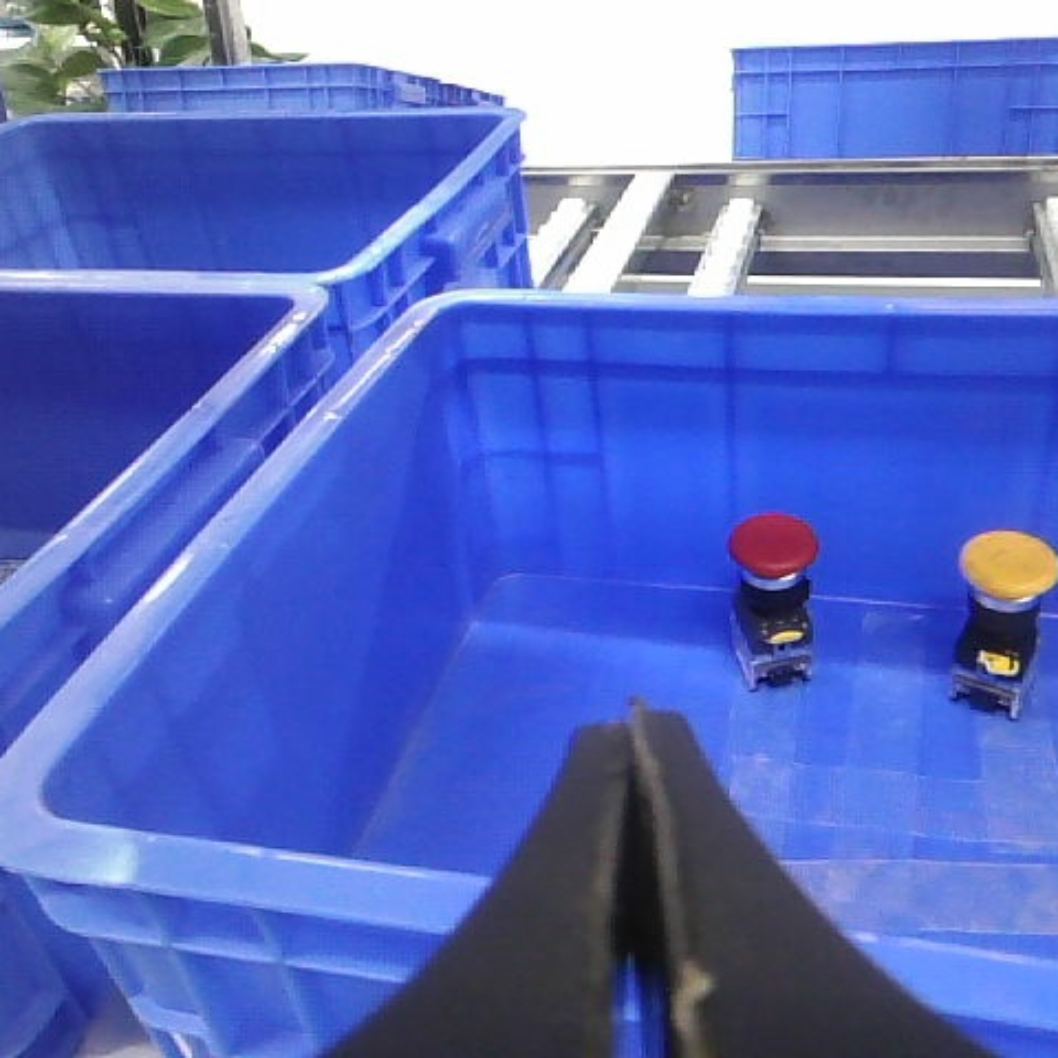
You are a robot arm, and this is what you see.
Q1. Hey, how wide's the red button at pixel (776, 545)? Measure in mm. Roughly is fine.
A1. 38mm

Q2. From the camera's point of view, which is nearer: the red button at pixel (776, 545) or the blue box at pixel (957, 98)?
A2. The red button

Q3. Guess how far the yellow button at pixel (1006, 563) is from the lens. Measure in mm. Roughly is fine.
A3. 441mm

